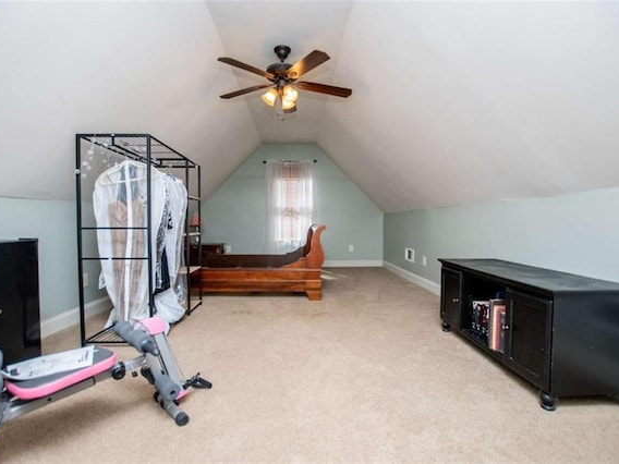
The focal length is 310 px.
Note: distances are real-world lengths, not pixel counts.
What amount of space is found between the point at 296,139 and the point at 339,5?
11.3 ft

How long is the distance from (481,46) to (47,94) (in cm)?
242

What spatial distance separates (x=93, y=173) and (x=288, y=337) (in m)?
2.16

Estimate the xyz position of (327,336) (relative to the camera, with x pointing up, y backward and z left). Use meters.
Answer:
(-0.81, -2.39, -0.14)

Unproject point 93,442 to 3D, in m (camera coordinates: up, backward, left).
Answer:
(-0.86, -1.21, 0.88)

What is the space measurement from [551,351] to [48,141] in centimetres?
308

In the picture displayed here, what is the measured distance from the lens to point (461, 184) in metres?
2.97

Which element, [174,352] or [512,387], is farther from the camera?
[174,352]

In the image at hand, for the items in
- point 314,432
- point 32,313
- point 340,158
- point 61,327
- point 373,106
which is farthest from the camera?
point 340,158

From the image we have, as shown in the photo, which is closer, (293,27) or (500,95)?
(500,95)

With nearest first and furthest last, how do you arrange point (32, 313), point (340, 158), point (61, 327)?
1. point (32, 313)
2. point (61, 327)
3. point (340, 158)

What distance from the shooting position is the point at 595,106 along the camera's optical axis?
4.90 feet

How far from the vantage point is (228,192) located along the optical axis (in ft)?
18.9

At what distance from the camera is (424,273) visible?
411 centimetres

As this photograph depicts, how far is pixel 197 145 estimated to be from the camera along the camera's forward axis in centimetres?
363

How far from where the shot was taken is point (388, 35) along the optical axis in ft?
6.95

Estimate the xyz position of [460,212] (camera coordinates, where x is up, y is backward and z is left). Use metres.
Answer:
(0.20, -3.33, -1.61)

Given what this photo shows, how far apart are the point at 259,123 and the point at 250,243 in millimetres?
2271

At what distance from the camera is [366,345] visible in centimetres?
221

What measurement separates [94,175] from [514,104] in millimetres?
3173

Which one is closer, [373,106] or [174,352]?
[174,352]

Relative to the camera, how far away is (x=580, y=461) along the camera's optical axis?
3.89 ft

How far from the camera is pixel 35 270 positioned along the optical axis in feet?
5.25
